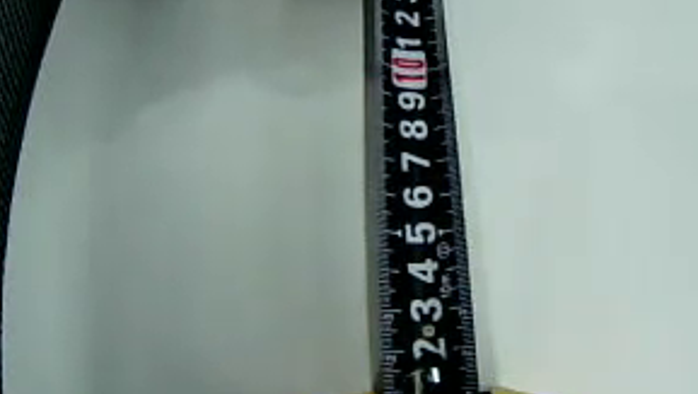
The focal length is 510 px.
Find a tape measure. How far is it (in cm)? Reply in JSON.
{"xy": [428, 358], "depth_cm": 11.8}
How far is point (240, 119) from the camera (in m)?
0.161
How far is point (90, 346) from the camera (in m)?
0.133
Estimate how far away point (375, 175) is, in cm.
14.1
